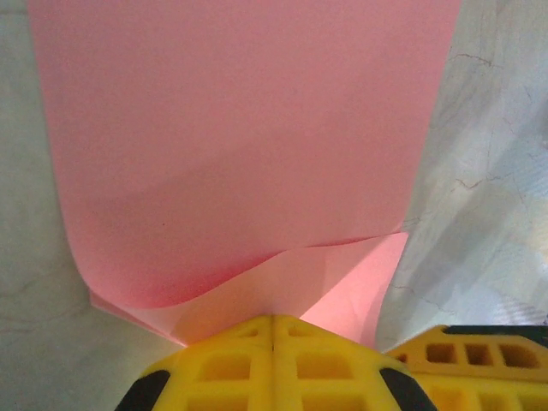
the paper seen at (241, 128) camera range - 3 in
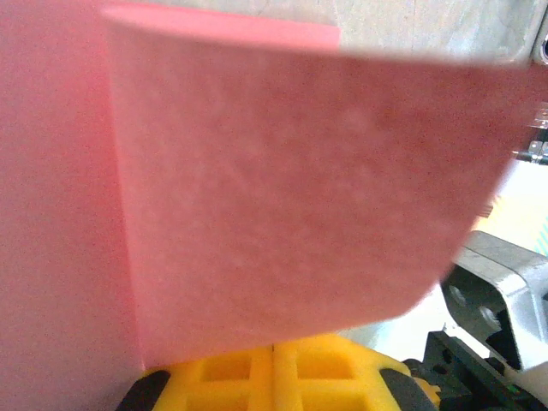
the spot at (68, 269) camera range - 2 in
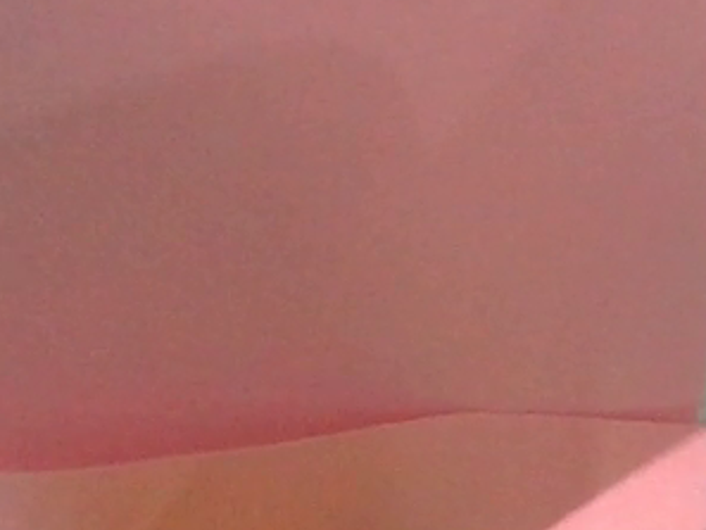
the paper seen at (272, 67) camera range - 3 in
